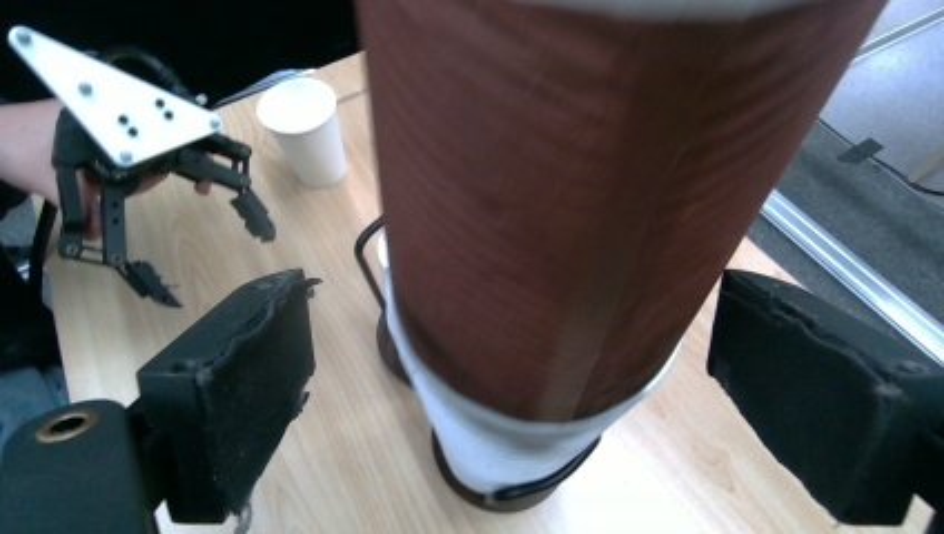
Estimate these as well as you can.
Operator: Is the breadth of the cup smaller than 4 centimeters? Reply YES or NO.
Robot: NO
